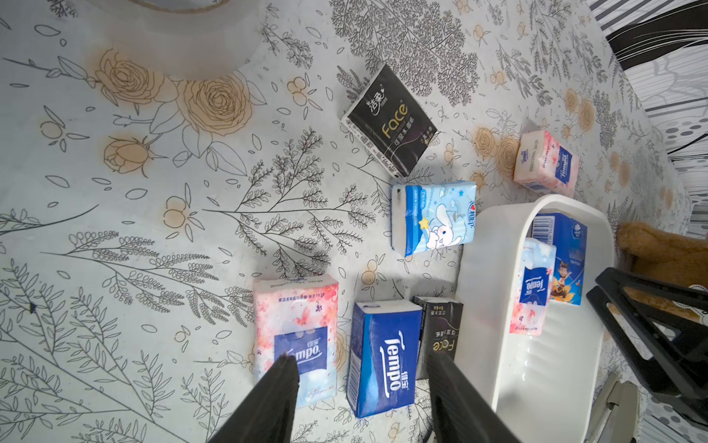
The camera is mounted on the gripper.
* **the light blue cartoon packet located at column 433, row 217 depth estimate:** 0.196 m
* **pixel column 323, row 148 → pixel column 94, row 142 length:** 0.125 m
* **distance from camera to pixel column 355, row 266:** 0.202 m
